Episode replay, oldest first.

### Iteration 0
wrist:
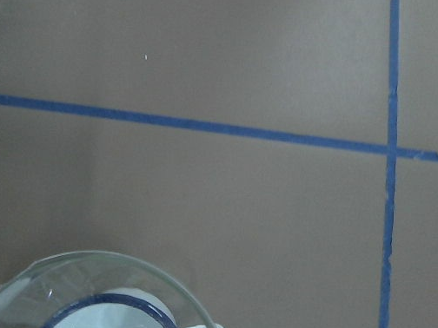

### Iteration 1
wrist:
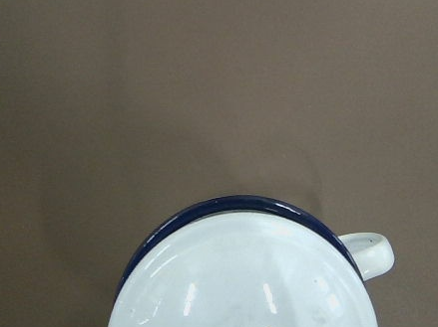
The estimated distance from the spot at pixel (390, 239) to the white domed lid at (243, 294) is 6.3 inches.
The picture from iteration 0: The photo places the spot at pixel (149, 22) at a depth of 15.7 inches.
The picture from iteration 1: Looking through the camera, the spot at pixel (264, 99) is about 11.9 inches away.
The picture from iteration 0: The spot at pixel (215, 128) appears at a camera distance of 15.3 inches.
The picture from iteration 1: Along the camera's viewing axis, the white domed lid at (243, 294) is 7.0 inches out.
